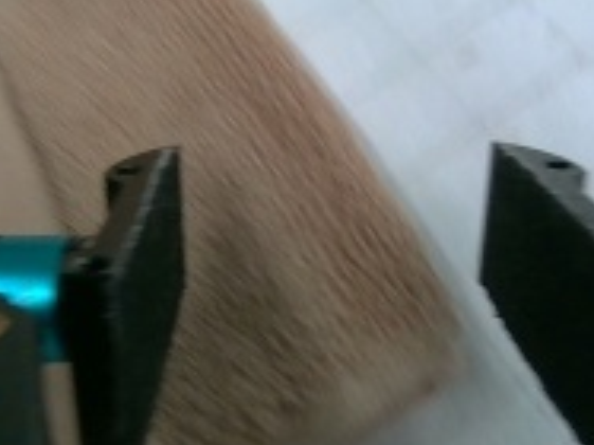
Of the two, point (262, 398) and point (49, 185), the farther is point (49, 185).
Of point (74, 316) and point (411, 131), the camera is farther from point (411, 131).
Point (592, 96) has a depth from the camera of 126 mm.
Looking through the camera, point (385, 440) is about 113 mm away.
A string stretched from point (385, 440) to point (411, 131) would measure 54 mm.
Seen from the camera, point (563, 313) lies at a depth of 80 mm.
